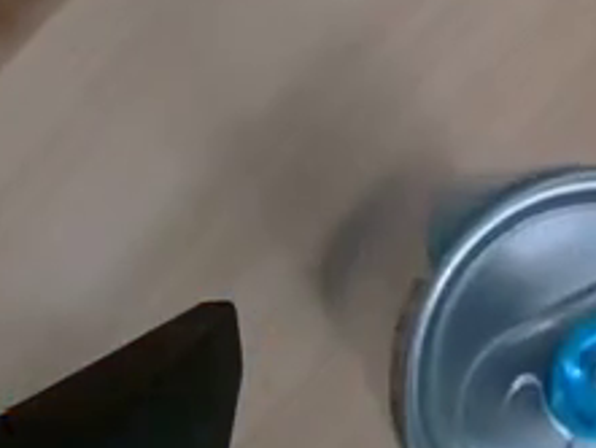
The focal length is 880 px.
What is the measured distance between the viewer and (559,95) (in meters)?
0.239

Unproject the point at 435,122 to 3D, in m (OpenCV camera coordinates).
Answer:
(0.038, -0.028, 0.238)

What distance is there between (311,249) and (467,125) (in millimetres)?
55

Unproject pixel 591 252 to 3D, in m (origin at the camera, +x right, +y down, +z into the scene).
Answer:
(0.038, 0.004, 0.108)

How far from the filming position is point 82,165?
23.5 centimetres

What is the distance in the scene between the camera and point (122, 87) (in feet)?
0.769

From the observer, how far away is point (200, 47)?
0.235m

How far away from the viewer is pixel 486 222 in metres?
0.107

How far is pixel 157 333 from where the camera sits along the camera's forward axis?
99 millimetres

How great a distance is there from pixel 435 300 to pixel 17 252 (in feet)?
0.502

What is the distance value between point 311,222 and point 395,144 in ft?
0.102

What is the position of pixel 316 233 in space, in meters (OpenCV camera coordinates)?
(0.006, 0.002, 0.238)

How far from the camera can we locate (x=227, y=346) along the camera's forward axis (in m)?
0.104

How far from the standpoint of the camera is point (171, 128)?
0.772 feet

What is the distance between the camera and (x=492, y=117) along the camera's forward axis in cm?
23.8

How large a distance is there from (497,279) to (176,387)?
0.042m

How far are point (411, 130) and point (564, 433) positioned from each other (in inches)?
5.50

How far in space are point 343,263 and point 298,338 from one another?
2.3 cm
